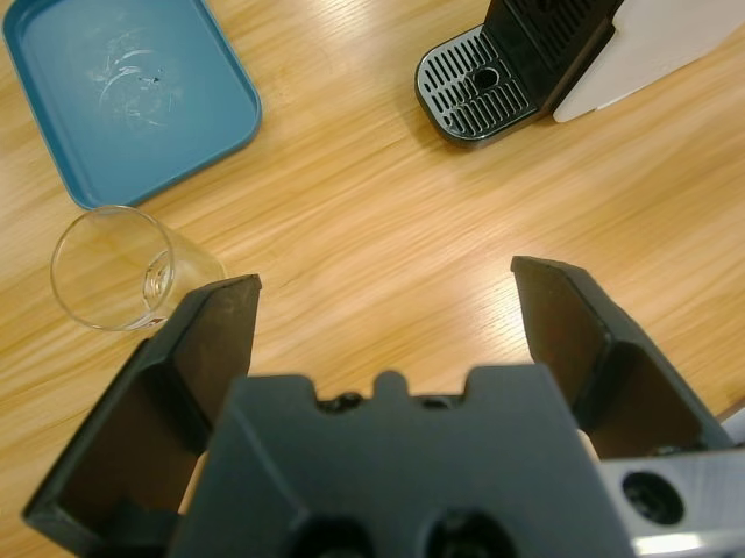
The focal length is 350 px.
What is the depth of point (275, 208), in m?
0.281
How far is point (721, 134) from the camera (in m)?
0.292
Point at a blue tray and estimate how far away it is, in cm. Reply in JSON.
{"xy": [129, 94], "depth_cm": 28.7}
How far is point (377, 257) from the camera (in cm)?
27.9
